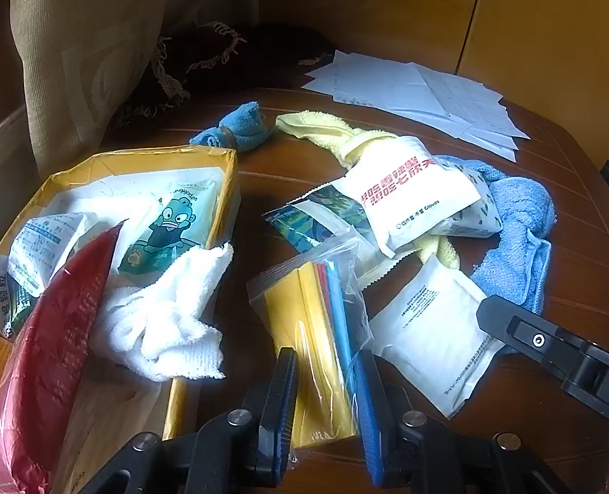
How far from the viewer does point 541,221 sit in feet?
0.63

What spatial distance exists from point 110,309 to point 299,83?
388 millimetres

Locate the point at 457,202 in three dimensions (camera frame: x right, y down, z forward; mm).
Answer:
(91, -28, 173)

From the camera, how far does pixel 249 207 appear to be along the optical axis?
0.23 metres

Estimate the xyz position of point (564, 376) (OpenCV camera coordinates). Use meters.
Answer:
(0.098, 0.047, 0.081)

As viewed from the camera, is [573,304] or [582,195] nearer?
[573,304]

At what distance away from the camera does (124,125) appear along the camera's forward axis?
1.063 ft

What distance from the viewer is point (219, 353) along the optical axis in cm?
10.7

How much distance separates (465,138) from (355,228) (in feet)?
0.81

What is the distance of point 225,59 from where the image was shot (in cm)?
36.8

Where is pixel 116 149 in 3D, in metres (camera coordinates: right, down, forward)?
(-0.205, -0.110, 0.288)

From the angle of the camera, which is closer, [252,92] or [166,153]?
[166,153]

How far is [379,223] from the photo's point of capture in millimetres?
193

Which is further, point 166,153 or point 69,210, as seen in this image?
point 69,210

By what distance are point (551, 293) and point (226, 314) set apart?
246 mm

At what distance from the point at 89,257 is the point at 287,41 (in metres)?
0.51

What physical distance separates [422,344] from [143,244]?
0.17 metres

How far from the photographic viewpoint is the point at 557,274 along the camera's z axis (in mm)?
210

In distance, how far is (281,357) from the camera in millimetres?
111

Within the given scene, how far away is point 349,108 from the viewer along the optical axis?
0.36m

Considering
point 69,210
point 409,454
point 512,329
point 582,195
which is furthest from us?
point 582,195

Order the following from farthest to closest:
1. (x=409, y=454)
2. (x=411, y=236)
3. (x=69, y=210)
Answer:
(x=69, y=210)
(x=411, y=236)
(x=409, y=454)

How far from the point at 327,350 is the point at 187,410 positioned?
63 mm
